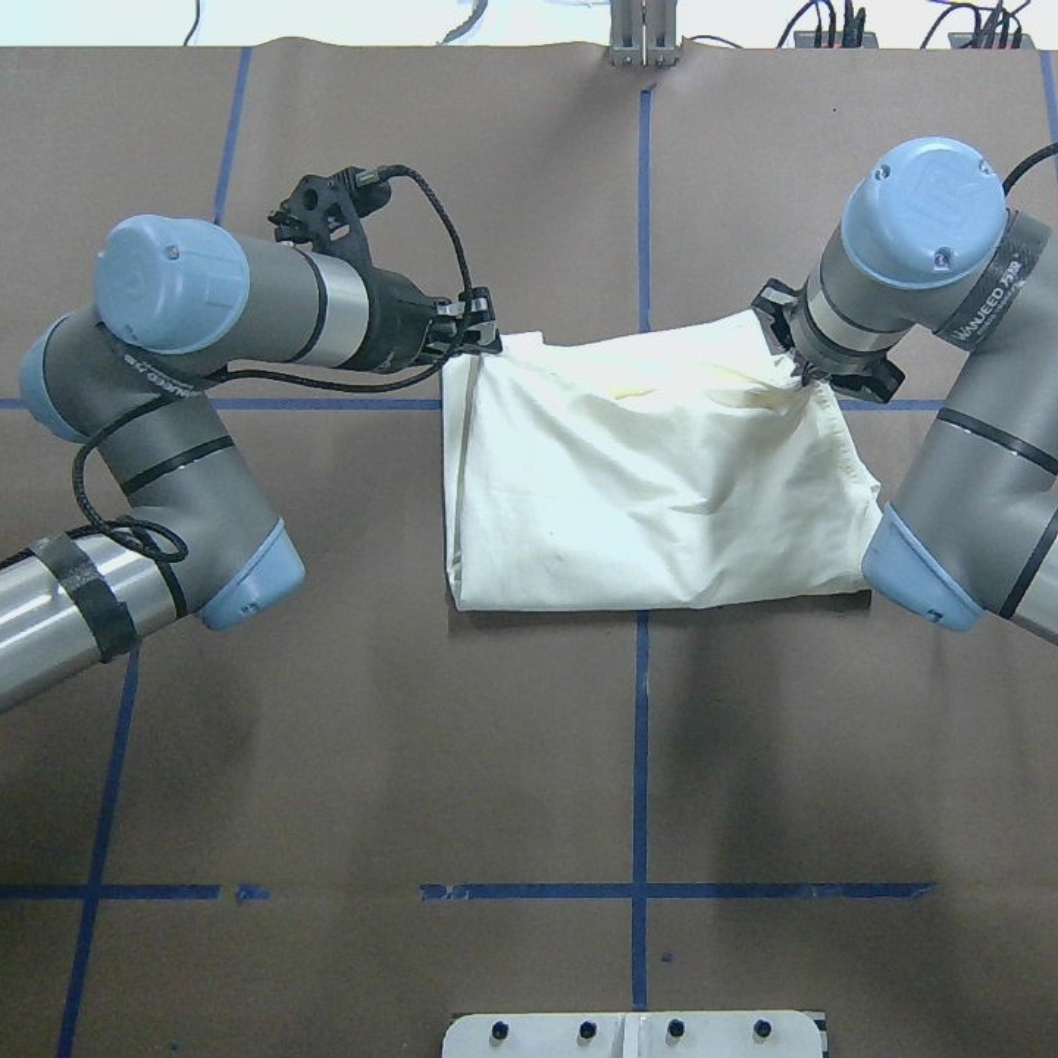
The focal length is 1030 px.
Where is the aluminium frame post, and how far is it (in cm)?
(642, 33), 99.2 cm
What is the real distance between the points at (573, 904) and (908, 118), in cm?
79.2
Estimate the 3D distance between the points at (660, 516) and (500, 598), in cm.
14.5
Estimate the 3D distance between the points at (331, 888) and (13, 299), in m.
0.611
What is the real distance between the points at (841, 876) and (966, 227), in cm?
47.6
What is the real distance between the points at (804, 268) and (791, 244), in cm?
3.0
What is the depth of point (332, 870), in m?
0.760
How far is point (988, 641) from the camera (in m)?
0.824
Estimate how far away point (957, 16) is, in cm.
118.8
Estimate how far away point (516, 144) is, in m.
0.996
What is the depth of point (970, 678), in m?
0.819
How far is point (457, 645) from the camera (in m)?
0.822
